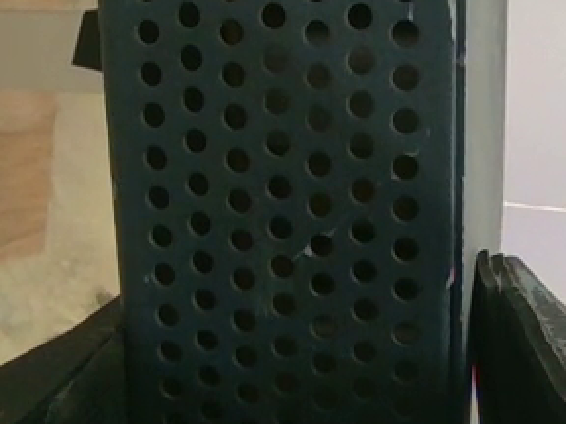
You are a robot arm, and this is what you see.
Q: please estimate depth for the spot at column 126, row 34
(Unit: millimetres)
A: About 101 millimetres
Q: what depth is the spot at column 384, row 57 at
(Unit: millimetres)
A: About 92 millimetres
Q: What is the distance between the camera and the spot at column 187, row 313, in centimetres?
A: About 10.8 centimetres
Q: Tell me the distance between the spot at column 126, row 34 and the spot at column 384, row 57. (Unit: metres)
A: About 0.031 metres
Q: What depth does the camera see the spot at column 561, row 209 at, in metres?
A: About 1.054 metres
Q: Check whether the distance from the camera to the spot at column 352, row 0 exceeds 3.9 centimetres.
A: Yes
